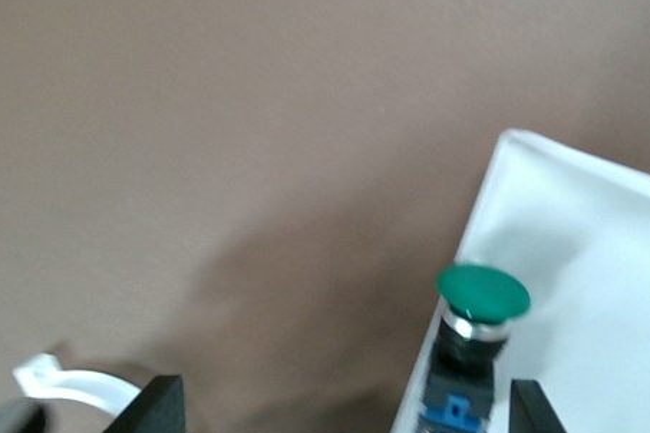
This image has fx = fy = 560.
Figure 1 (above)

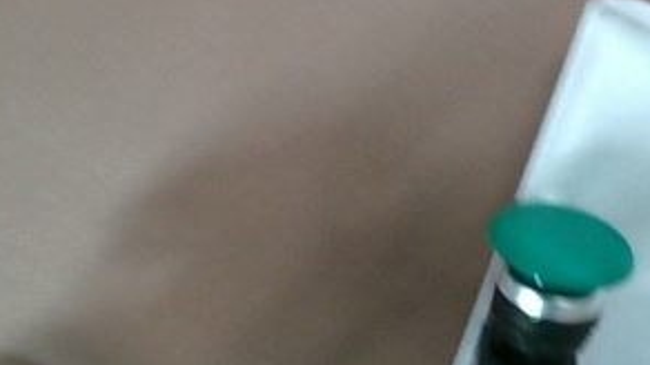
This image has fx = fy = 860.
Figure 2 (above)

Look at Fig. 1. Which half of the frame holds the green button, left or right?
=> Right
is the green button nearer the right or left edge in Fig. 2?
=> Right
